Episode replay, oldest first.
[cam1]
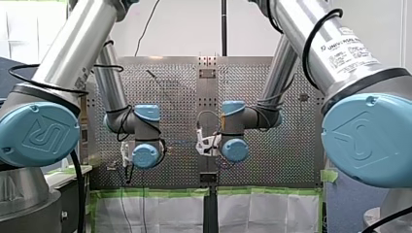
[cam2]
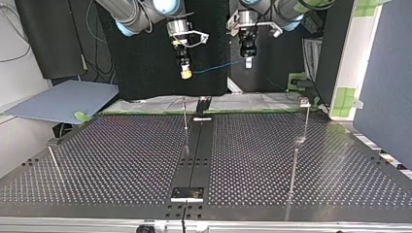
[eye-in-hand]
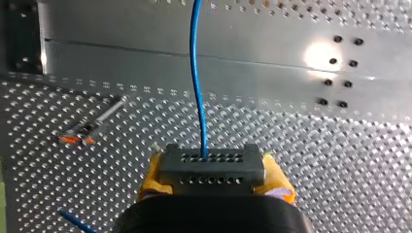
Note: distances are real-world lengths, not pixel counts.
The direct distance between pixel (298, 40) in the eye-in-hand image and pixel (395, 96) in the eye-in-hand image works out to 17.3 centimetres.
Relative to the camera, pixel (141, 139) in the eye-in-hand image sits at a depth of 46.5 centimetres.
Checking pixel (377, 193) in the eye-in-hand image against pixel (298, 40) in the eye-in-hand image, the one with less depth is pixel (298, 40) in the eye-in-hand image.
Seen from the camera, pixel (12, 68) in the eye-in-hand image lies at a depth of 42.8 centimetres.
